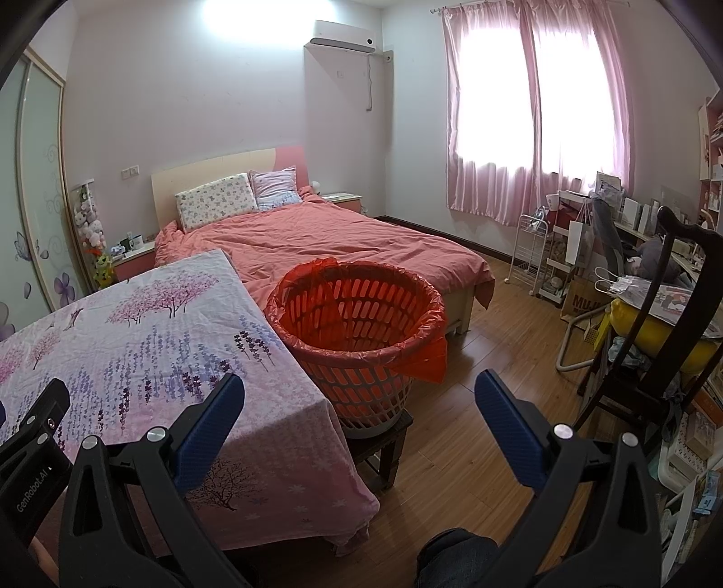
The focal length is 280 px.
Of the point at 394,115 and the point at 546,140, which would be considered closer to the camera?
the point at 546,140

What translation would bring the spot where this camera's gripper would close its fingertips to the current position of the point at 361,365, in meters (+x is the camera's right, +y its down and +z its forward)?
(-0.001, 0.046, 0.192)

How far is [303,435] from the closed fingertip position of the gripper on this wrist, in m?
0.17

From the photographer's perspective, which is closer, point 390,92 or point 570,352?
point 570,352

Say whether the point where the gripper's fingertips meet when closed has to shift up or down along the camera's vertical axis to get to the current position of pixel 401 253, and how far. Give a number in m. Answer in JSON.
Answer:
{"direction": "up", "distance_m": 0.221}

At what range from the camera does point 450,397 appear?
42.84 inches

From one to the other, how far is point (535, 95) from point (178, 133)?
9.657ft

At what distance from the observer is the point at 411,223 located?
3180mm

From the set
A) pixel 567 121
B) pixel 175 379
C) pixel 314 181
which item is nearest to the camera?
pixel 175 379

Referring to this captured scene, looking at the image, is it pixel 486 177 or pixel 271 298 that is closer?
pixel 271 298

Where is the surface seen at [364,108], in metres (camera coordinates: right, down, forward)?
(0.037, -2.139, 2.703)

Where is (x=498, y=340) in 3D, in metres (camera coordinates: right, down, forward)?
(0.756, 0.255, 1.396)

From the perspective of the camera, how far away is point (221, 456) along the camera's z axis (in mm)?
197

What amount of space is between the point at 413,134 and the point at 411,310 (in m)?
2.87

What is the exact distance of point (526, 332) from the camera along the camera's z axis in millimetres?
1436

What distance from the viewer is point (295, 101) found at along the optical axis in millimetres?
2226

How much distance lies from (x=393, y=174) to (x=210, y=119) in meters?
2.16

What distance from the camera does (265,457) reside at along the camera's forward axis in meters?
0.22

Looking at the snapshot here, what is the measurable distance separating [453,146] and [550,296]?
5.407 ft

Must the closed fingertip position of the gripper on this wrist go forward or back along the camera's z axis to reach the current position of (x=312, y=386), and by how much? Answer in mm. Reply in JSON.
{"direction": "forward", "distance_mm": 142}

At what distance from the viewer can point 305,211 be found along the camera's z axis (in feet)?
6.78

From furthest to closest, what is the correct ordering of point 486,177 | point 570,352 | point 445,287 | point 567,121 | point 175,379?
point 486,177 → point 567,121 → point 570,352 → point 445,287 → point 175,379

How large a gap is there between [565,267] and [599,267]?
278 mm

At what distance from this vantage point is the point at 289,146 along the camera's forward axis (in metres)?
2.40

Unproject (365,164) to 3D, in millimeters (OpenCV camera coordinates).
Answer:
(43, -1520, 3027)

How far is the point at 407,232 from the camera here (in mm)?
1544

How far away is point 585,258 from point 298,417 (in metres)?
1.87
